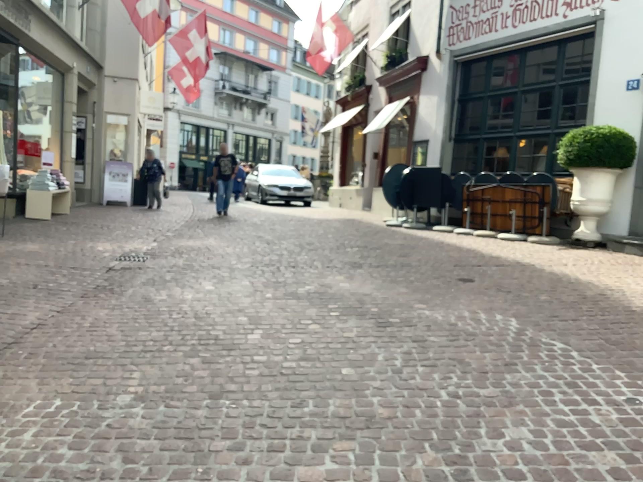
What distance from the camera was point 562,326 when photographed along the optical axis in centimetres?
405

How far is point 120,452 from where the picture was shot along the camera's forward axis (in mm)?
2359

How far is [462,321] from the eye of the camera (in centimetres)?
417

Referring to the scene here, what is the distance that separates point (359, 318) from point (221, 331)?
3.52 feet

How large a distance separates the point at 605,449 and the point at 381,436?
976 millimetres

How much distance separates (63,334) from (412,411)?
2.57m

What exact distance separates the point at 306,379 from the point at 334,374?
0.18 meters

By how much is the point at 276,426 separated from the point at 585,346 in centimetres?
226

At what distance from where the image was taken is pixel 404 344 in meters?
3.67

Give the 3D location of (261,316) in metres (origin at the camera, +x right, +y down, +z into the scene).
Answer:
(-0.43, 0.59, 4.26)

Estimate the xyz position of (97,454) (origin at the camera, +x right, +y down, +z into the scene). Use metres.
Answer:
(-0.95, 0.92, 2.34)

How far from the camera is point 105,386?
3.01 m

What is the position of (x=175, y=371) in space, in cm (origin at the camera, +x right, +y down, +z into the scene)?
(-84, 78, 321)

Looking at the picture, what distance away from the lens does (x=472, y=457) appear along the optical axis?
2.32 m

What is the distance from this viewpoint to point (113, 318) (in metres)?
4.17

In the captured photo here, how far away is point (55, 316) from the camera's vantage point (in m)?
4.25

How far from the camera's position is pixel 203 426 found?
2566mm
